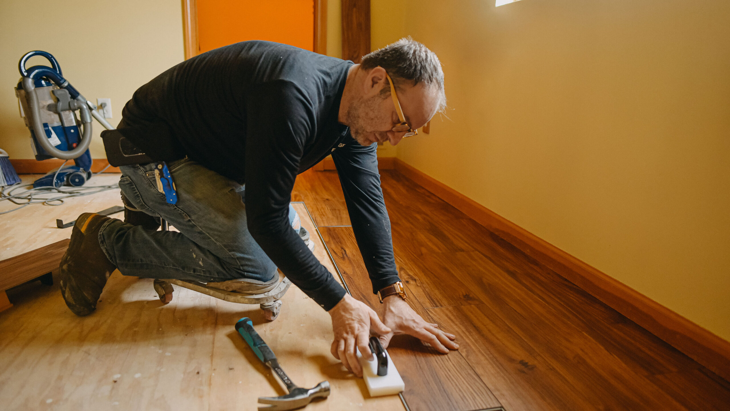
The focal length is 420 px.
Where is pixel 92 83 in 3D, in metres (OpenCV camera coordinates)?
(-2.00, -0.90, 3.12)

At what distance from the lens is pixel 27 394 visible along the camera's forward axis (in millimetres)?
949

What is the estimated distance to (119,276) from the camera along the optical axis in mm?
1562

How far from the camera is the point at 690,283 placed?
1255mm

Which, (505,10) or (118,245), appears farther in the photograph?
(505,10)

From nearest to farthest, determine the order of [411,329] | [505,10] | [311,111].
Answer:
1. [311,111]
2. [411,329]
3. [505,10]

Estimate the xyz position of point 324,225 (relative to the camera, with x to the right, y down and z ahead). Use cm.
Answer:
(-21, 11, 221)

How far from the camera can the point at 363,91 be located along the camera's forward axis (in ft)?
3.37

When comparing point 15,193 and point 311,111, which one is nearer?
point 311,111

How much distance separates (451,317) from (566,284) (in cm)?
59

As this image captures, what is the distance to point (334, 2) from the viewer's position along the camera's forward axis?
341cm

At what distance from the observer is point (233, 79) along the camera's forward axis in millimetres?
1032

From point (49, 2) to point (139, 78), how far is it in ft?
2.35

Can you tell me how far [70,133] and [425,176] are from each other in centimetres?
241

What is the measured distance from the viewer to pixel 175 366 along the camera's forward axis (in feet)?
3.50

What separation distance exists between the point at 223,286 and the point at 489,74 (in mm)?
1750

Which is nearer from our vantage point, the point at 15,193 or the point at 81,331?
the point at 81,331

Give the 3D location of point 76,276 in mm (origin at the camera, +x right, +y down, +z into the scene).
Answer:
(-850, 211, 1252)

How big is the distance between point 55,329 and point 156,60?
2.54m

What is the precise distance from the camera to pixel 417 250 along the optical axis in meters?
1.93

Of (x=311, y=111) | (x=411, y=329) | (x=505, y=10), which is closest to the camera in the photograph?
(x=311, y=111)

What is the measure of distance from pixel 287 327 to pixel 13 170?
269 cm

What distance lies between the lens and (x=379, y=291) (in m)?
1.25
